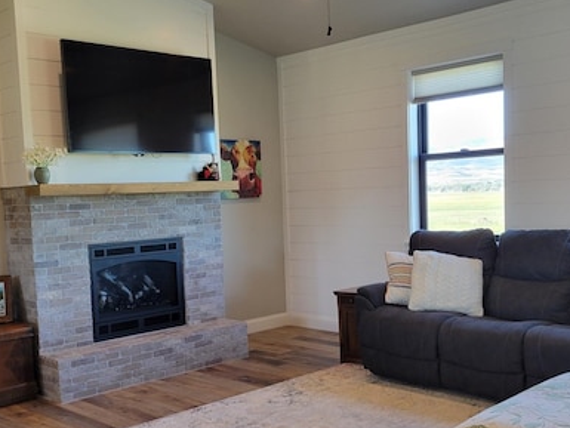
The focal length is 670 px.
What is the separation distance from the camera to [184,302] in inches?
215

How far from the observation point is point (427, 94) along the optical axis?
5765 mm

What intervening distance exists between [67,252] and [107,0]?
1.90 m

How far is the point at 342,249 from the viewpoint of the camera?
641 centimetres

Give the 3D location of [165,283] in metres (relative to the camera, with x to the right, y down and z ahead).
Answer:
(-0.97, 0.56, 5.37)

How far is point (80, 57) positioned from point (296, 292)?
3243mm

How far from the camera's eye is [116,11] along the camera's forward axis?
512cm

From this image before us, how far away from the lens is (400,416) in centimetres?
392

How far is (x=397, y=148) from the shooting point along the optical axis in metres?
5.93

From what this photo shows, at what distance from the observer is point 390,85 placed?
235 inches

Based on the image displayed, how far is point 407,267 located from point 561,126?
1.51 metres

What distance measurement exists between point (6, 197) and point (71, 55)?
1.13 metres

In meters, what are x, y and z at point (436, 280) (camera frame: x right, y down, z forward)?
(1.05, 0.47, 4.68)

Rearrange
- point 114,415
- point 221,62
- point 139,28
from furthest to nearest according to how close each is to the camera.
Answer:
1. point 221,62
2. point 139,28
3. point 114,415

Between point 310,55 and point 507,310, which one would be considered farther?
point 310,55

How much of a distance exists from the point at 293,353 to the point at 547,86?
2889 mm

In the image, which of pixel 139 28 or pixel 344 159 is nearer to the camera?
pixel 139 28

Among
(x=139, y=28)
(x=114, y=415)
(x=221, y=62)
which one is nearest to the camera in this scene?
(x=114, y=415)

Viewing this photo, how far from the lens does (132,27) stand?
5.22m

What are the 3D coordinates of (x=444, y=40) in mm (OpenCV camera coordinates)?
(1303, -1408, 5587)

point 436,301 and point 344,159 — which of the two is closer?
point 436,301

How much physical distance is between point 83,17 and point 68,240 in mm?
1629

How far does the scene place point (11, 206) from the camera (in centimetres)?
478
